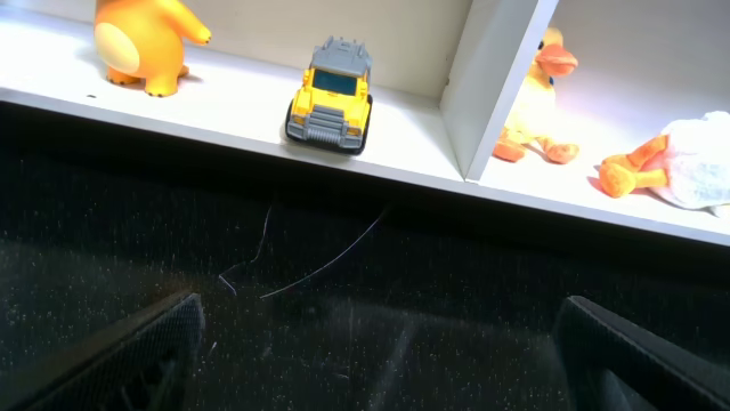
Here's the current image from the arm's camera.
1. To centre the yellow duck plush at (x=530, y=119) in a zoomed-in view, which direction should the image itself be dragged, left or right?
left
2. Scanning the image left to right, which of the yellow toy truck or the yellow duck plush would the arm reach last?
the yellow duck plush
